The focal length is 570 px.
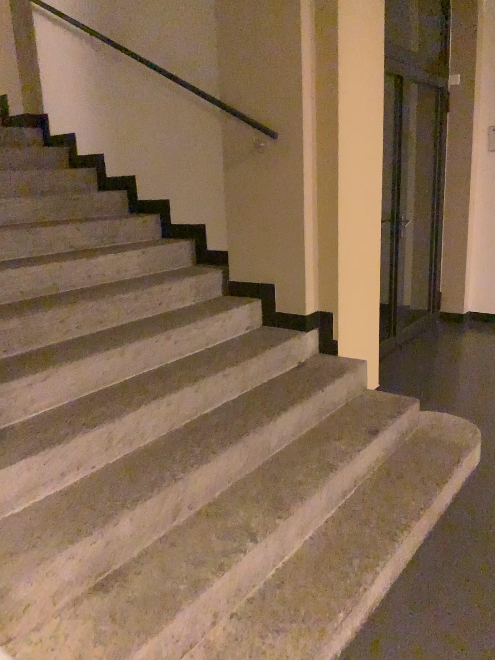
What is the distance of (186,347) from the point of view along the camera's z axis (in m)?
2.81

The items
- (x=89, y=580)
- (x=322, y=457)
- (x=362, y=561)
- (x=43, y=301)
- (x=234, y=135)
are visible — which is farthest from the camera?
(x=234, y=135)

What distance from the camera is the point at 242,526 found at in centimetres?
197

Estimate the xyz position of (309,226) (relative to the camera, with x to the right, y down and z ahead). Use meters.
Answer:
(0.33, -0.55, 3.00)

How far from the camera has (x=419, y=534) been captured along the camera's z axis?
2.18 meters

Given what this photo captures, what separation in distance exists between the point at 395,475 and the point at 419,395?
1.28m

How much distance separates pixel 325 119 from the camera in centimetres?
296

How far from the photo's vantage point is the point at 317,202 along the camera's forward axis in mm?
3042

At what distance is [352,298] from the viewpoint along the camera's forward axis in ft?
10.8

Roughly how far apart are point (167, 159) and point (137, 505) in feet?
8.00

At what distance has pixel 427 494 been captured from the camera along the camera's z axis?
2374 mm

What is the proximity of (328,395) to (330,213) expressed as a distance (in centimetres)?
97

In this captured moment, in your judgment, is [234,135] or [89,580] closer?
[89,580]

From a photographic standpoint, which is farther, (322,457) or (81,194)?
(81,194)

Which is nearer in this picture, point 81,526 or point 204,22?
point 81,526

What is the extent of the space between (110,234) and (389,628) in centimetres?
254

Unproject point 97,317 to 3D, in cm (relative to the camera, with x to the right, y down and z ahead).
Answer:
(-72, -6, 273)

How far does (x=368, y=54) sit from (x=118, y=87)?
1.70m

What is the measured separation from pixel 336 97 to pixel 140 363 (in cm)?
167

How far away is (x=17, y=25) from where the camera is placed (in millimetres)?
4182

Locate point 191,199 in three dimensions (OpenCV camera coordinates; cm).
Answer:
(-36, -83, 361)

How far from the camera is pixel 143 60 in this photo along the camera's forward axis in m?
3.57

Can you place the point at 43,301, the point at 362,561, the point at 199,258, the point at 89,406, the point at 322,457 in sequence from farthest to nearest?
the point at 199,258
the point at 43,301
the point at 322,457
the point at 89,406
the point at 362,561
